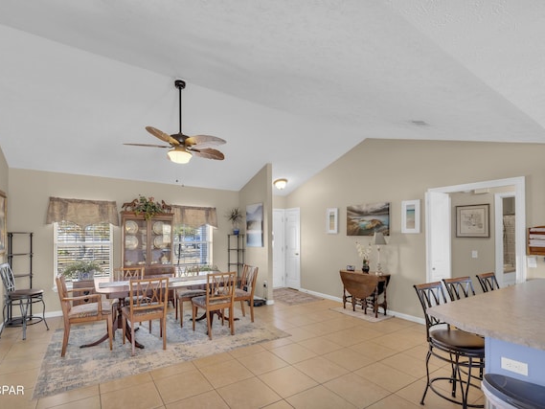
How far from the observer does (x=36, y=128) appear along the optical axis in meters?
3.90

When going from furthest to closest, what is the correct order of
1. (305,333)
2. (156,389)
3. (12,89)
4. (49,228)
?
(49,228) → (305,333) → (12,89) → (156,389)

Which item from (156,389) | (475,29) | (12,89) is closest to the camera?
(475,29)

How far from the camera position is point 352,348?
365cm

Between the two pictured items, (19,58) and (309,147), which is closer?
(19,58)

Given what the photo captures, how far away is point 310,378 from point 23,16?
12.0 ft

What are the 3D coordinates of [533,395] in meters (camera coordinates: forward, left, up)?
(1.40, -1.14, -0.83)

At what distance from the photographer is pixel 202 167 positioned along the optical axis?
18.3 ft

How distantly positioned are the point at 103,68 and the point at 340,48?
2495 mm

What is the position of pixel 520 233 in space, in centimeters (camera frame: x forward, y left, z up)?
(353, -273, -32)

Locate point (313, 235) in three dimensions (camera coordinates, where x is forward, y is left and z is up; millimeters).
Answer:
(6504, -849, -637)

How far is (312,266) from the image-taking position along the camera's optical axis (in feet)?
21.4

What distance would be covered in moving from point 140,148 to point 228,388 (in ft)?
11.6

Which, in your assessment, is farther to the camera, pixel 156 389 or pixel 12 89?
pixel 12 89

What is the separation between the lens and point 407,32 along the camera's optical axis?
145 centimetres

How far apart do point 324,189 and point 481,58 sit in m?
4.72

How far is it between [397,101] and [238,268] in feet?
16.3

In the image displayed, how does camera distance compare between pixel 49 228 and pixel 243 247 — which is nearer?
pixel 49 228

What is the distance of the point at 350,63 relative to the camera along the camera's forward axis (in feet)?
6.35

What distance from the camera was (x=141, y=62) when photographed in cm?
267

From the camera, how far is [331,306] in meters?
5.57

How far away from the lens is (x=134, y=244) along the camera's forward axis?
5.31m

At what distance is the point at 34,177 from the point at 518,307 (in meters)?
6.10
